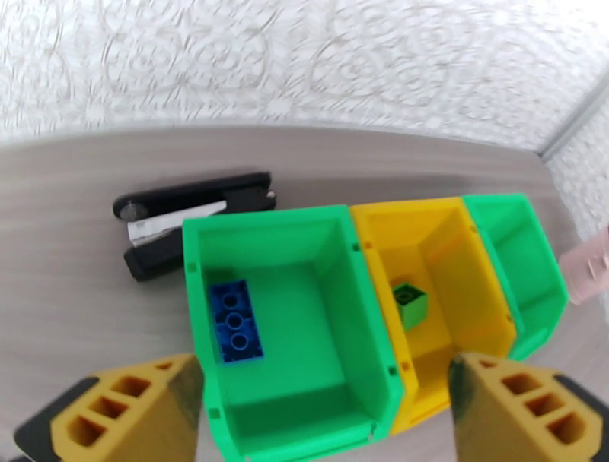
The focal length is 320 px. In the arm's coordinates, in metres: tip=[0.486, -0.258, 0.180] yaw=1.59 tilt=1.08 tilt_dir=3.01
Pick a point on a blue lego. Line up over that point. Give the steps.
Blue lego: pixel (232, 331)
Spot straight below the gripper: (262, 390)
Offset right in the image ≈ -0.026 m
Offset up in the image ≈ 0.043 m
Image right, in the arm's axes = (cos(yaw), sin(yaw)) = (cos(1.59), sin(1.59)) = (-0.019, 1.000)
Image up, in the arm's axes = (-sin(yaw), cos(yaw)) = (-1.000, -0.019)
Move = offset right × image right + offset up × image up = -0.026 × (-0.019, 1.000) + 0.043 × (-1.000, -0.019) = (-0.043, -0.027) m
New position = tip + move = (0.486, -0.258) + (-0.043, -0.027) = (0.443, -0.285) m
Distance to move = √((-0.043)² + (-0.027)²) = 0.051 m
Lined up already (within 0.02 m)? 0.051 ≥ 0.02, so no
